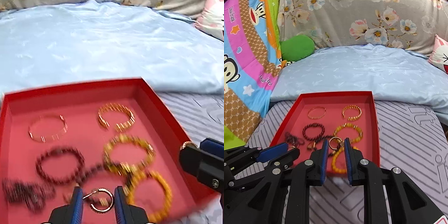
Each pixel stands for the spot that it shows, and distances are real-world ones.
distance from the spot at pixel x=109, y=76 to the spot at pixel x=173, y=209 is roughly 26.1 cm
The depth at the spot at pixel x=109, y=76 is 36.7 cm.
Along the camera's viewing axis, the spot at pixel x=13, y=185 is 19.2 cm out.
